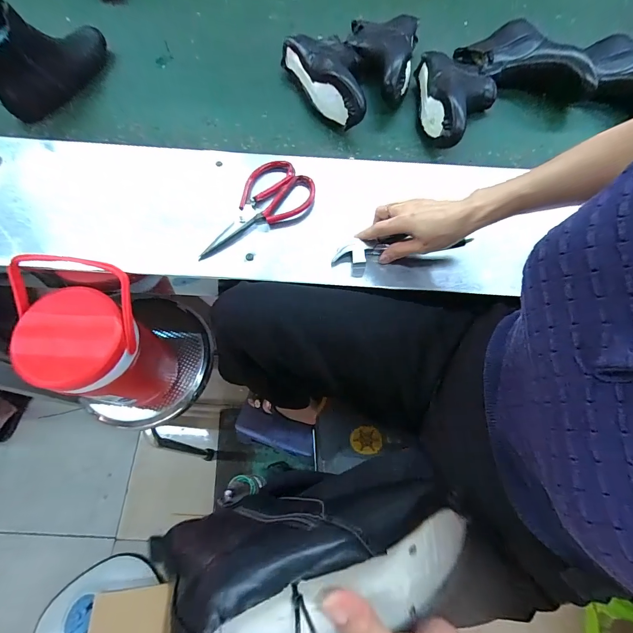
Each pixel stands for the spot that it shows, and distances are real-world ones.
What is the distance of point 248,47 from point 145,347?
0.650 m

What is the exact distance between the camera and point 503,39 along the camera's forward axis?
65.5cm

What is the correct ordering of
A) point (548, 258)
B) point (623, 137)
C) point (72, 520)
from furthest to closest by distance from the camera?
point (72, 520) > point (623, 137) > point (548, 258)

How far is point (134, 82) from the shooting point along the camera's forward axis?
65.8 centimetres

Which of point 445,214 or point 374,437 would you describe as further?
point 374,437

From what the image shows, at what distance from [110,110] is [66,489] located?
1.088 meters

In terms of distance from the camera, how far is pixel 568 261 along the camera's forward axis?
19.4 cm

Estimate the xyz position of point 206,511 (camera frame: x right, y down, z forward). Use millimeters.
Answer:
(-363, 646, 1113)

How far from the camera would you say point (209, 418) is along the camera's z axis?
112.7 cm

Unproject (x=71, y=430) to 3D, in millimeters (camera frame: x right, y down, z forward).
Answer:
(-799, 371, 1097)

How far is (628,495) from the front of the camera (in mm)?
155

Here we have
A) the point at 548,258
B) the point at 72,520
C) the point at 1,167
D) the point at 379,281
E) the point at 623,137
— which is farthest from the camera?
the point at 72,520

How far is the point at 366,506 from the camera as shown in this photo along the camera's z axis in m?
0.258

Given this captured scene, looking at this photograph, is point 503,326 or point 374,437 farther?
point 374,437

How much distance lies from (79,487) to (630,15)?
1918mm

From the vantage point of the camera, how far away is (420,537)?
0.244 meters

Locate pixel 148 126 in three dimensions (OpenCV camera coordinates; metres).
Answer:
(-0.301, -0.340, 0.602)

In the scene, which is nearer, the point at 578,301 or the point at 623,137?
the point at 578,301

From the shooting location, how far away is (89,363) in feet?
1.452

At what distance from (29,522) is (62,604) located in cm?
25.5

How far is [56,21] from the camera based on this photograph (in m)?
0.725

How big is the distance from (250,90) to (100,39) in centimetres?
29.9

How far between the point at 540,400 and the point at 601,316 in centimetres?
6.2
